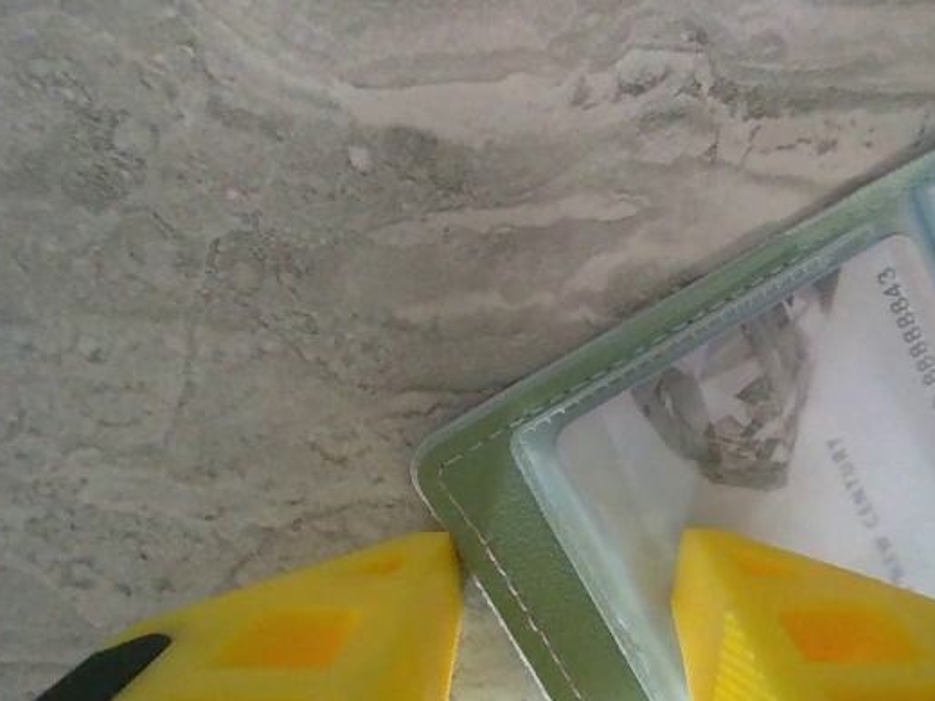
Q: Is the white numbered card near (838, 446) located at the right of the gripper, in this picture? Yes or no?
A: Yes
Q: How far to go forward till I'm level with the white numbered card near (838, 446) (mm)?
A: 9 millimetres ahead.
